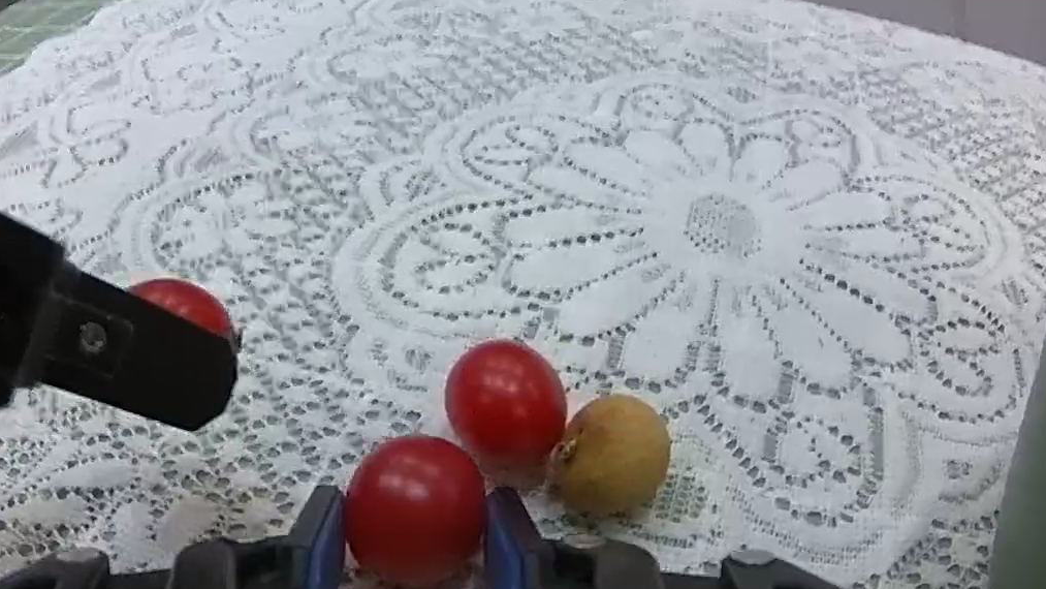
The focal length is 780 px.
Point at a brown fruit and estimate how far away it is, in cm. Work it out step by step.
Location: (609, 463)
Edges: (585, 512), (641, 401)
Size in the image = sqrt((641 - 585)^2 + (512 - 401)^2) = 124 px
True size: about 2.8 cm
Depth = focal length * true size / size in the image = 780 * 2.8 / 124 = 17.6 cm
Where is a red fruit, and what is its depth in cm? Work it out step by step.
Location: (414, 514)
Edges: (404, 584), (425, 436)
Size in the image = sqrt((425 - 404)^2 + (584 - 436)^2) = 149 px
True size: about 2.8 cm
Depth = focal length * true size / size in the image = 780 * 2.8 / 149 = 14.7 cm
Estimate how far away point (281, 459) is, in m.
0.20
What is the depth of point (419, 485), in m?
0.14
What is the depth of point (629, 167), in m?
0.28
